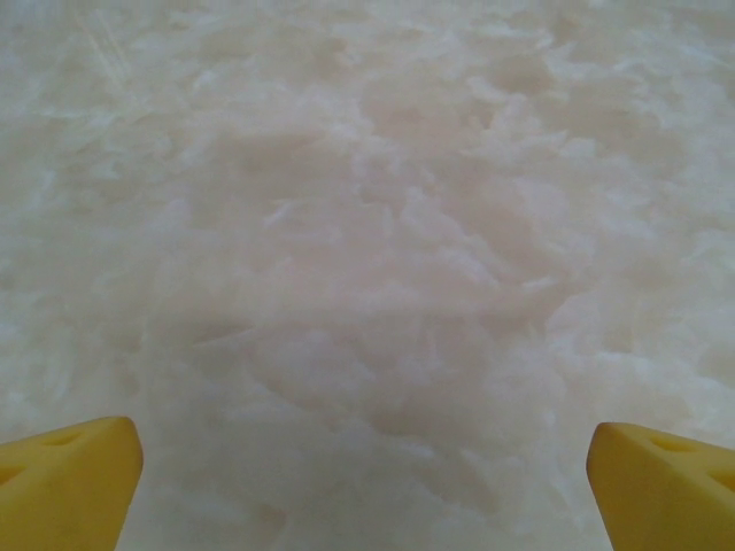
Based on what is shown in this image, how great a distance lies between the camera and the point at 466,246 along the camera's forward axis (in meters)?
0.199

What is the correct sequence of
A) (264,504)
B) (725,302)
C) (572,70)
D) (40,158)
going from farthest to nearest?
(572,70) > (40,158) > (725,302) > (264,504)

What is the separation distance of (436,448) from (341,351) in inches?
1.95

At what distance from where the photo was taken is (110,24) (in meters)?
0.280

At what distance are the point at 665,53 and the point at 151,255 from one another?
1.005ft

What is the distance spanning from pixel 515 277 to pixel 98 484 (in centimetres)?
16.3

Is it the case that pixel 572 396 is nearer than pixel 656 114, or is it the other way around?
pixel 572 396

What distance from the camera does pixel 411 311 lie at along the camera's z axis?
18.4cm

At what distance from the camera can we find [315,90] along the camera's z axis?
0.250 meters

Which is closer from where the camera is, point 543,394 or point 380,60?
point 543,394

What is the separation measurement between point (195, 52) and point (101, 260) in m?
0.145

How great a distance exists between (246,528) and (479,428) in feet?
0.283

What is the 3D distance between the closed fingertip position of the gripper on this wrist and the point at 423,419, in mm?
75

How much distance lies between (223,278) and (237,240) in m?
0.020

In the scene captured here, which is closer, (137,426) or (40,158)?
(137,426)

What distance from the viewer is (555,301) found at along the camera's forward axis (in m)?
0.186

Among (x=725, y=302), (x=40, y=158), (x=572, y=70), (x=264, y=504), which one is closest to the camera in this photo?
(x=264, y=504)

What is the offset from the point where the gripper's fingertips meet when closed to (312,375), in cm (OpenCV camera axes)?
(-1.9, 0.2, 7.8)

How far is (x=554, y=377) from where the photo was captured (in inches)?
6.73

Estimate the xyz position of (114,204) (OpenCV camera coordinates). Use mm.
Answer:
(-116, -35, 211)

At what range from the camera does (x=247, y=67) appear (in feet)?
0.850

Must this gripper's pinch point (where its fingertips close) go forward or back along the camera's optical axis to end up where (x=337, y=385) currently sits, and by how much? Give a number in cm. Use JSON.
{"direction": "forward", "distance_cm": 7.6}

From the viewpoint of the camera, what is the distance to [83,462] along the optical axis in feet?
0.254

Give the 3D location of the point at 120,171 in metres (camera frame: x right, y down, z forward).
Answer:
(-0.118, -0.053, 0.221)

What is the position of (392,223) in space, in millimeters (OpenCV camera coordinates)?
(15, -25, 206)

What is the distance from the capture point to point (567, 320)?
18.2 centimetres

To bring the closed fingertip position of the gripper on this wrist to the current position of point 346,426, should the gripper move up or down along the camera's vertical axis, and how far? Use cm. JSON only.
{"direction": "down", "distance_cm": 1.9}
